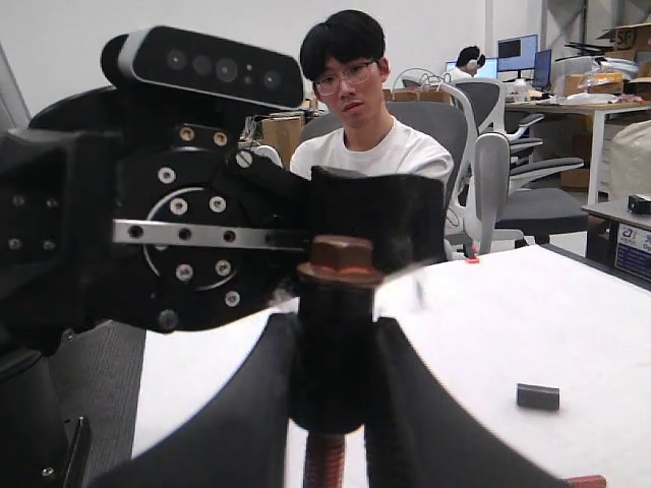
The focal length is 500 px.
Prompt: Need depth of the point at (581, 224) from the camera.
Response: 194.6 cm

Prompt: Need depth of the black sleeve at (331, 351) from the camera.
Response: 10.7 cm

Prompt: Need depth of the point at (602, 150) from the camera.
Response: 317.6 cm

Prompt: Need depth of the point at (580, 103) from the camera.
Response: 322.9 cm

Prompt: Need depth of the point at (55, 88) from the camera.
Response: 361.6 cm

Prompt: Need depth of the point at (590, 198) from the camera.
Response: 317.5 cm

